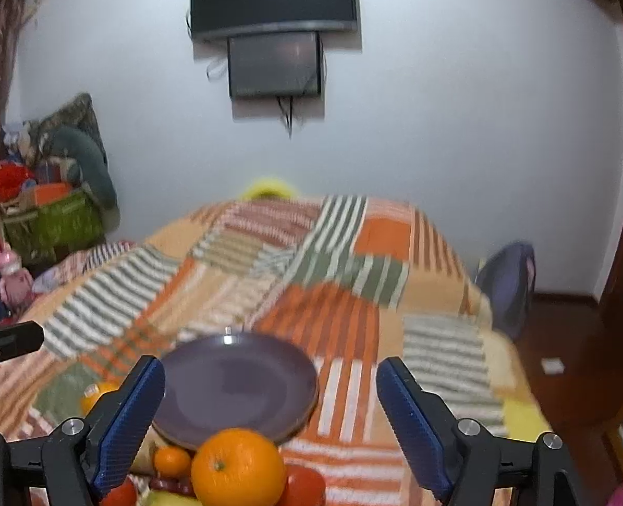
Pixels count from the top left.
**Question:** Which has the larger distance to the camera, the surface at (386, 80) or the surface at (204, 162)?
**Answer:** Comparing the surface at (386, 80) with the surface at (204, 162), the object at greater depth is the surface at (204, 162).

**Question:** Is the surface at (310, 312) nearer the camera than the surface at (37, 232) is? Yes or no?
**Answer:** Yes

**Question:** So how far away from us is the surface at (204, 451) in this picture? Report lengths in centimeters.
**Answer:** The camera is separated from the surface at (204, 451) by 17.8 cm.

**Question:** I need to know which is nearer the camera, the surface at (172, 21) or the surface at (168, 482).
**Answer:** Of the surface at (172, 21) and the surface at (168, 482), the one in front from the camera's view is the surface at (168, 482).

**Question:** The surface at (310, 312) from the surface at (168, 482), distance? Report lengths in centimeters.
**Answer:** Measured in 3D, the distance from the surface at (310, 312) to the surface at (168, 482) is 32.1 cm.

